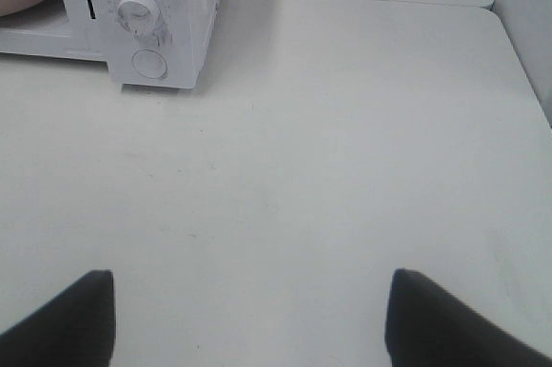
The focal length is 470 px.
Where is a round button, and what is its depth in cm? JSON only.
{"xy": [148, 63], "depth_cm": 49.7}
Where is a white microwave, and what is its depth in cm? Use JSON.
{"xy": [144, 22], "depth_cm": 44.1}
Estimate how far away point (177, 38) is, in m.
0.471
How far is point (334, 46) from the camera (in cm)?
60.8
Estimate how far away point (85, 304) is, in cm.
9.8
